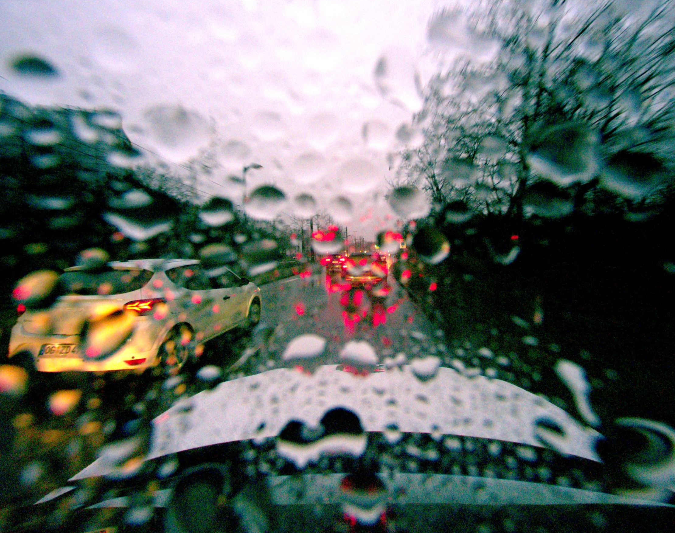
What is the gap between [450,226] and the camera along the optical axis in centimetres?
2637

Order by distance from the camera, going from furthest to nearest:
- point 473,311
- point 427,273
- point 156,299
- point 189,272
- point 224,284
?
1. point 427,273
2. point 473,311
3. point 224,284
4. point 189,272
5. point 156,299

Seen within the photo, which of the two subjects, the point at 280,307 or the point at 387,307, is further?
the point at 387,307

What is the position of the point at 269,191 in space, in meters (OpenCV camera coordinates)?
(-4.73, -5.36, 21.32)

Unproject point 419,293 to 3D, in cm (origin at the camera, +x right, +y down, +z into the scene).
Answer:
(280, 89, 980)

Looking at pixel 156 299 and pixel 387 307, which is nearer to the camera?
pixel 156 299

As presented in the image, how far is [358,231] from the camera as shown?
11136 millimetres

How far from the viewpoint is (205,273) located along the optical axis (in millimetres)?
4849

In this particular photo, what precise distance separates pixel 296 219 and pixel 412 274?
647 inches

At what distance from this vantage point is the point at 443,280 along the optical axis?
12995 mm

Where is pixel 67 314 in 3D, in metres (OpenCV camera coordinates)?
(-2.52, 0.44, 2.98)

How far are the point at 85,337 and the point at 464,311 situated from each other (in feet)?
21.2

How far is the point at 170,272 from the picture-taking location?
164 inches

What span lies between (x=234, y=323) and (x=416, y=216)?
5034cm

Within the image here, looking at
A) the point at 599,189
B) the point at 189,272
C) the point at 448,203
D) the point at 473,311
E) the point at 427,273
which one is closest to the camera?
the point at 189,272

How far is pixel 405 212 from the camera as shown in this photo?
5236cm

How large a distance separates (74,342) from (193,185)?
9.79 m

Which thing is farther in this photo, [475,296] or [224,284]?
[475,296]

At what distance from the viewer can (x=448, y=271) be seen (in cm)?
1665

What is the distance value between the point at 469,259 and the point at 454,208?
564cm

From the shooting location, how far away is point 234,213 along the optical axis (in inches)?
1605

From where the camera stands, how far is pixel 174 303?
392 centimetres

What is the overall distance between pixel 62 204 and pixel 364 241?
34806 millimetres
